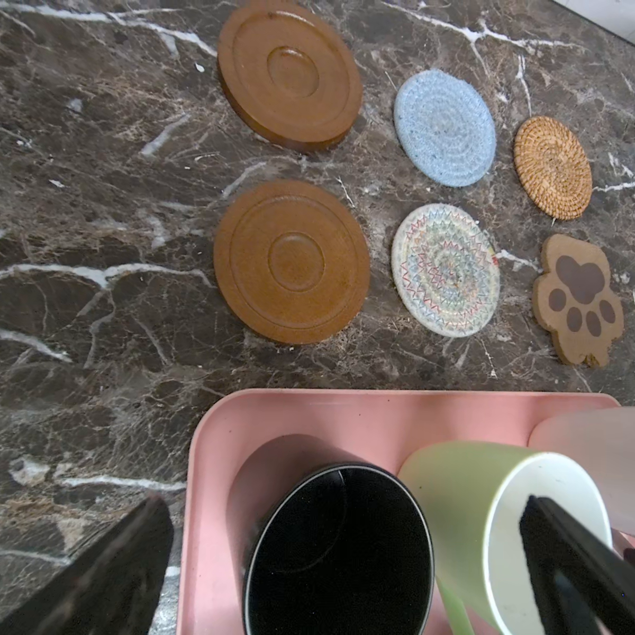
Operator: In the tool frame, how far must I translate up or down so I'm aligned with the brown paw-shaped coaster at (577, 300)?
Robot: down by 55 mm
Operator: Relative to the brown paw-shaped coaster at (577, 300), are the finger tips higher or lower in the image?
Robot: lower
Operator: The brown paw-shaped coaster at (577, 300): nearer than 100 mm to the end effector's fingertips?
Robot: no
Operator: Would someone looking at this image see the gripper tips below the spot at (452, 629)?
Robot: no
